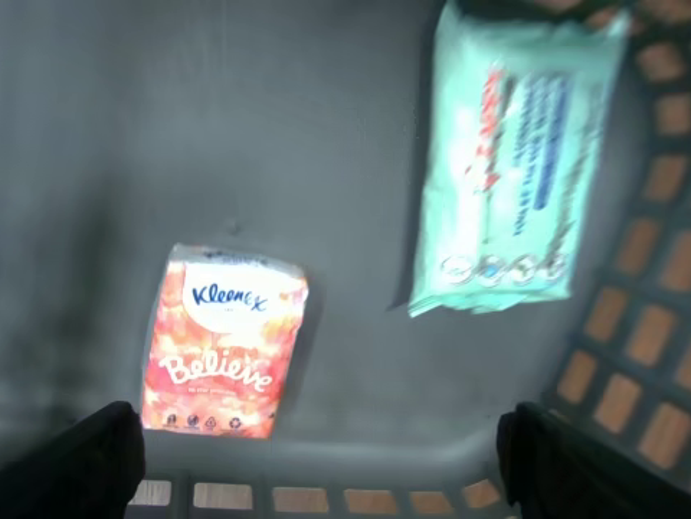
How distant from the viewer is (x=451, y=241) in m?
0.195

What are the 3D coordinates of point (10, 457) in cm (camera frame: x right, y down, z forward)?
(-14.0, 8.3, 18.7)

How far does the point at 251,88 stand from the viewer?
0.181 metres

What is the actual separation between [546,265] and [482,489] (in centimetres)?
12.8

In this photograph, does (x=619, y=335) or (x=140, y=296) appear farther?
(x=619, y=335)

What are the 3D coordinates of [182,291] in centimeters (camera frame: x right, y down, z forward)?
(-6.2, 1.2, 17.4)

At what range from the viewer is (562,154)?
0.188 metres

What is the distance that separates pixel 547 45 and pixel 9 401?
10.25 inches

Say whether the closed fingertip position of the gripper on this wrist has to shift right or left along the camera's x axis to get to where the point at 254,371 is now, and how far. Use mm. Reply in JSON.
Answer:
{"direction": "left", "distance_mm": 33}

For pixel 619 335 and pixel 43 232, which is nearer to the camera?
pixel 43 232

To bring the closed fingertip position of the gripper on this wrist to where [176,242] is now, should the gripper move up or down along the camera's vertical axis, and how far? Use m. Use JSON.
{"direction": "up", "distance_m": 0.041}

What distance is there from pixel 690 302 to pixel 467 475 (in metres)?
0.139

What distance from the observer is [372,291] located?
0.725 feet

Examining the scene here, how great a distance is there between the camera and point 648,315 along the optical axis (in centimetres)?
21.3

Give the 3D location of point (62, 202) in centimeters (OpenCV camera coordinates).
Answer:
(-10.9, -2.2, 17.5)

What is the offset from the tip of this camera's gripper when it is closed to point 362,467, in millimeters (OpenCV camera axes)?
(13, 73, 146)

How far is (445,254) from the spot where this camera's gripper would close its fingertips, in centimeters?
11.8

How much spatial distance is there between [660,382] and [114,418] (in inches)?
8.49

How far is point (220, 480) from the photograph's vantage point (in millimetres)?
211

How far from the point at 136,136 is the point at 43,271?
6.6cm

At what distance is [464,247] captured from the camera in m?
0.195

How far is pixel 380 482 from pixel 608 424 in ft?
0.368

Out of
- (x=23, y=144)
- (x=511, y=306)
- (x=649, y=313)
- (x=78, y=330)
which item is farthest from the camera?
(x=511, y=306)

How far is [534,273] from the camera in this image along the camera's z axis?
206 mm

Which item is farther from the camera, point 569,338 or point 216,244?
point 569,338

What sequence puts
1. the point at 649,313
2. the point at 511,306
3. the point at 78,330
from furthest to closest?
the point at 511,306 → the point at 649,313 → the point at 78,330

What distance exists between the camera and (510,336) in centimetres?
24.7
